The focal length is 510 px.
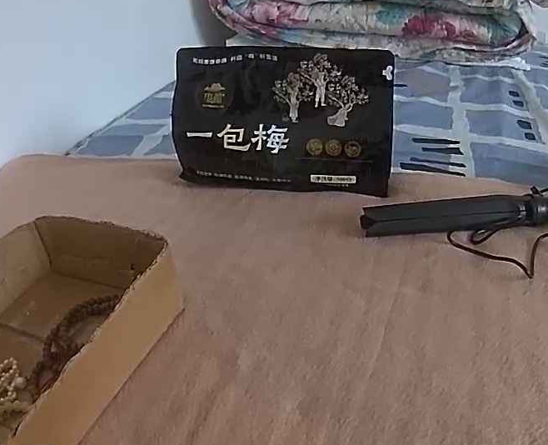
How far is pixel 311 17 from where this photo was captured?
1083 millimetres

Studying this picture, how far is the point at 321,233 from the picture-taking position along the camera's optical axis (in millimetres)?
484

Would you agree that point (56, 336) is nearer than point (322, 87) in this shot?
Yes

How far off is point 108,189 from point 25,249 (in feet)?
0.595

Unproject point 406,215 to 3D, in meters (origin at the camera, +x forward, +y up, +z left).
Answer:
(0.465, 0.008, -0.122)

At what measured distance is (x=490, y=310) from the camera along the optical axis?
1.226 ft

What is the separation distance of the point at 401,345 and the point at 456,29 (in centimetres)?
89.4

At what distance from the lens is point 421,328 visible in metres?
0.365

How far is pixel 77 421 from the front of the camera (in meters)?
0.289

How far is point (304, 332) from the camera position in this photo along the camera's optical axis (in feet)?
1.218

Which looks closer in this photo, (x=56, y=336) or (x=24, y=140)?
(x=56, y=336)

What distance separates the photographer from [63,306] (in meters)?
0.414

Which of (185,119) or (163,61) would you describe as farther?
(163,61)

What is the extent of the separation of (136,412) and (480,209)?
352 millimetres

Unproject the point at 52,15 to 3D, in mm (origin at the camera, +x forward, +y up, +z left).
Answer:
(732, 348, 354)

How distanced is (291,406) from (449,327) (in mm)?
136

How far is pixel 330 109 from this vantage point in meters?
0.522
